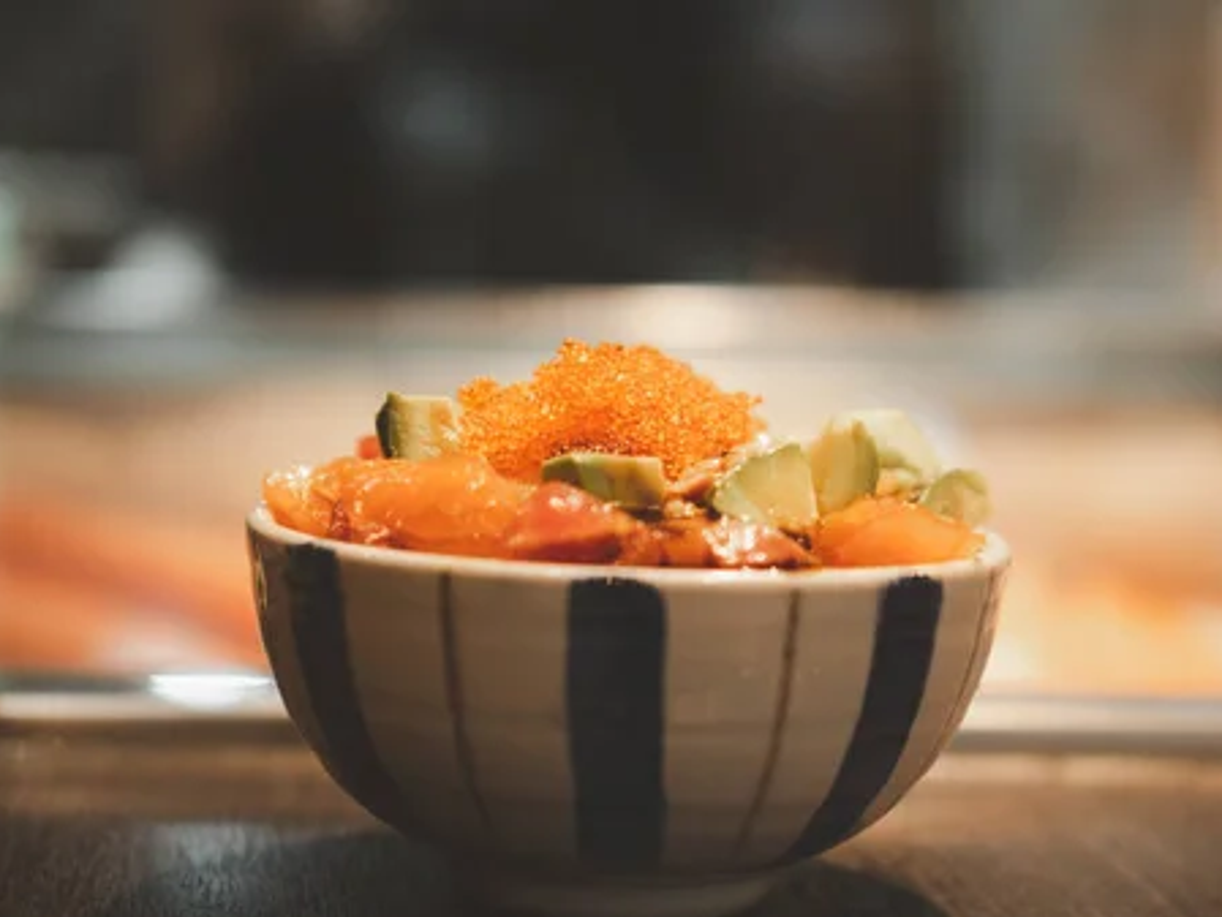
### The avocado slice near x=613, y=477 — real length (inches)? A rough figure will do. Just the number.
1

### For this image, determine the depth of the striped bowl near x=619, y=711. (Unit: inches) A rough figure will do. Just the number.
20

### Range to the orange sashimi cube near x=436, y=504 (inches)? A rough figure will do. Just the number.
20

